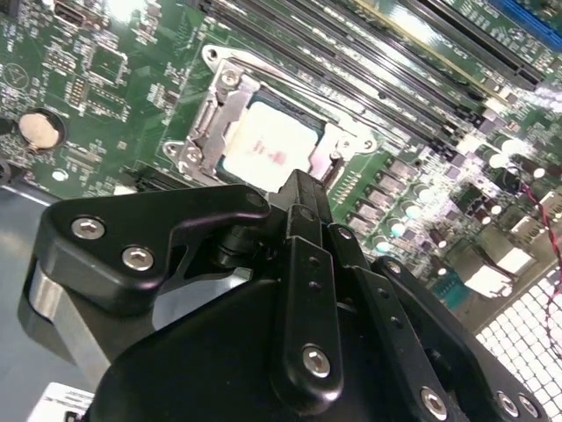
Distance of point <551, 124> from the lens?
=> 19 centimeters.
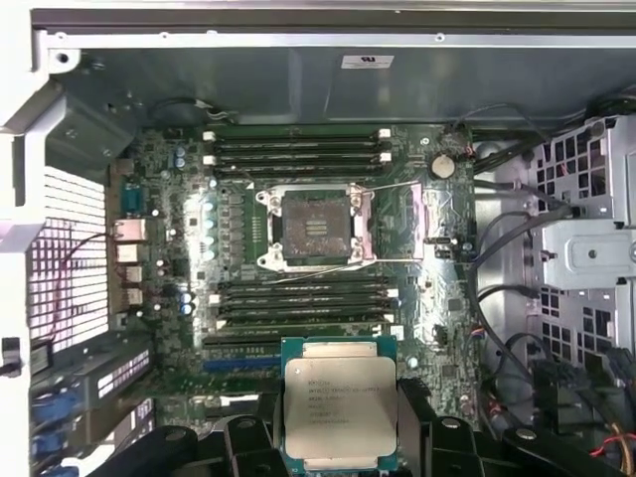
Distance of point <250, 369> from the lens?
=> 33 centimeters.
